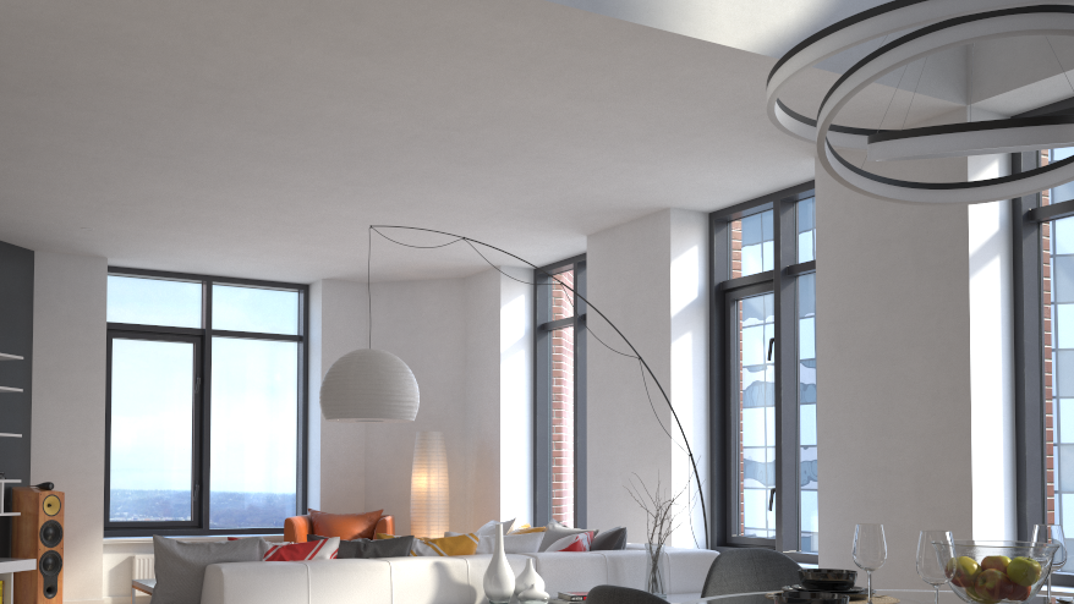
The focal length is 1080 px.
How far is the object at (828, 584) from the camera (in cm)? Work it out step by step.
Edges: (798, 577), (866, 589)
Real span: about 19.6 cm
Span in pixels = sqrt((866 - 798)^2 + (589 - 577)^2) = 69 px
Distance from the camera = focal length * real span / span in pixels = 1080 * 19.6 / 69 = 306.8 cm
